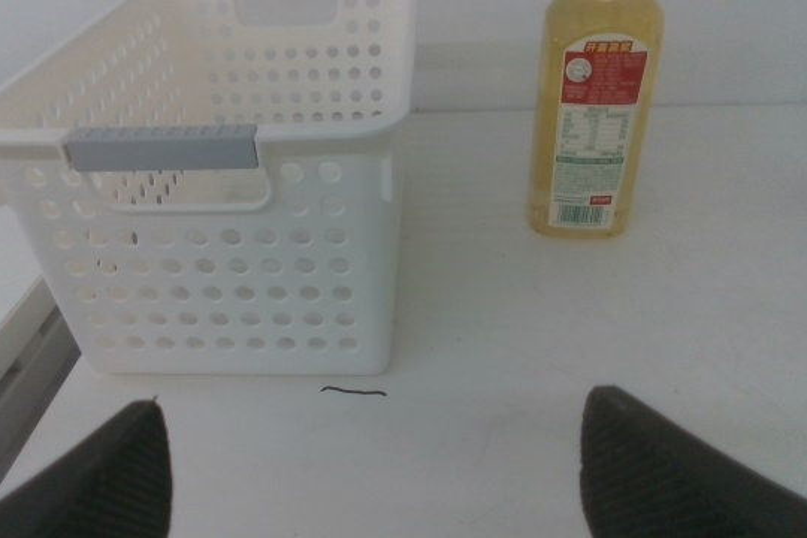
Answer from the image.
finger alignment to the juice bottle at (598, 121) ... 5.1 inches right, 0.6 inches up.
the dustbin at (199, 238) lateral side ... Left.
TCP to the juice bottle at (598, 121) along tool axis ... 10.8 inches.
